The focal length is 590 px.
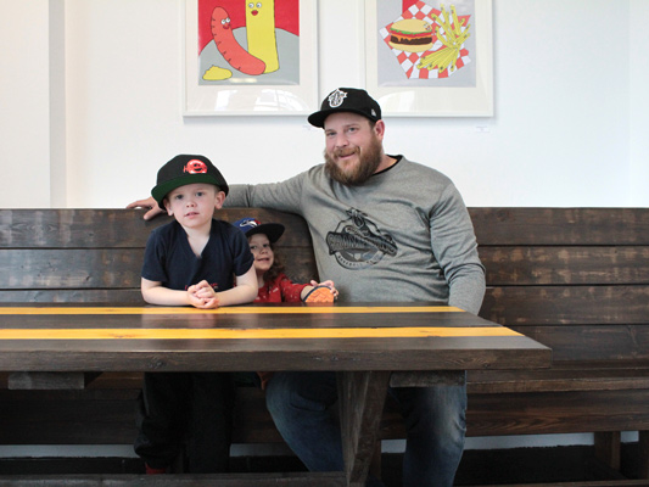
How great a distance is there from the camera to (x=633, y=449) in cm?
248

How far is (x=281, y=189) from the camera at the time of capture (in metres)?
2.17

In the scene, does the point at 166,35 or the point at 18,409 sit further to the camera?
the point at 166,35

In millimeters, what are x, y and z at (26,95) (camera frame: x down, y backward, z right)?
(-617, -2448, -1244)

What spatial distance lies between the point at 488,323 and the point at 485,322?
0.02 meters

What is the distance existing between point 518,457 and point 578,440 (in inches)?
11.1

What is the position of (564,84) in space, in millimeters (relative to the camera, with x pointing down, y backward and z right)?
(-725, -2714, 1094)

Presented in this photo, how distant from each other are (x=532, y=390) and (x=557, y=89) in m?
1.52

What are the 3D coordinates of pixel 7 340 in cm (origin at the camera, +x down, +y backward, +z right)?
(18, -108, -58)

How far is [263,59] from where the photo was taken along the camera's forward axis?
2.56 meters

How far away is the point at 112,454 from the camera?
2358mm

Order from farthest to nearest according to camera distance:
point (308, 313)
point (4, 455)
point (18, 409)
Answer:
point (4, 455) > point (18, 409) > point (308, 313)

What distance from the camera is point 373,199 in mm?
2034

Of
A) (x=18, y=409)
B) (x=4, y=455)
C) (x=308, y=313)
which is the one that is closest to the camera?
(x=308, y=313)

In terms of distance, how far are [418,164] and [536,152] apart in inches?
35.0

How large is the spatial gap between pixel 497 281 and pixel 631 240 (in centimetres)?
56

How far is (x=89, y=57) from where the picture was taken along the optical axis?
257 cm

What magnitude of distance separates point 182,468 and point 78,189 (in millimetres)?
1425

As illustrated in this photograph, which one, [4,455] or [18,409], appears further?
[4,455]

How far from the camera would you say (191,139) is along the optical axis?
261cm

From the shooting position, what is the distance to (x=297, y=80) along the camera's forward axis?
2.58 meters

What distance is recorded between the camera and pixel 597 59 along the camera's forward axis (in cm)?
271

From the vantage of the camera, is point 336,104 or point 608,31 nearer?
point 336,104
